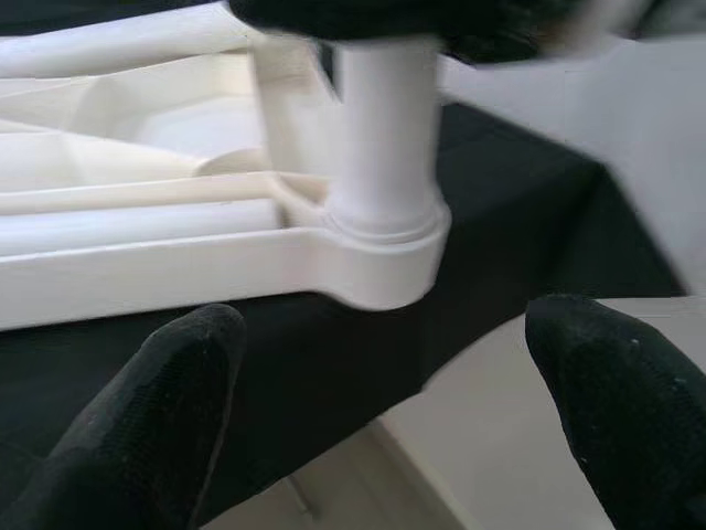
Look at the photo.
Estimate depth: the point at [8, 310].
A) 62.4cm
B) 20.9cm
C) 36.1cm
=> B
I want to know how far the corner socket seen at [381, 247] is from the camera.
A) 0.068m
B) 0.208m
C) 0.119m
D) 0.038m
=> B
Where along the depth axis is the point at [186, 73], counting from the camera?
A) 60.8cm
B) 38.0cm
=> B
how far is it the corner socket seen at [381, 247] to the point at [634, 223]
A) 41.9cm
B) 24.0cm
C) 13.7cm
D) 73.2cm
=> B
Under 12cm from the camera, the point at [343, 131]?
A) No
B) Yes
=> A
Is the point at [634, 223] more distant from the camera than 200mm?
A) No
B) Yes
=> B
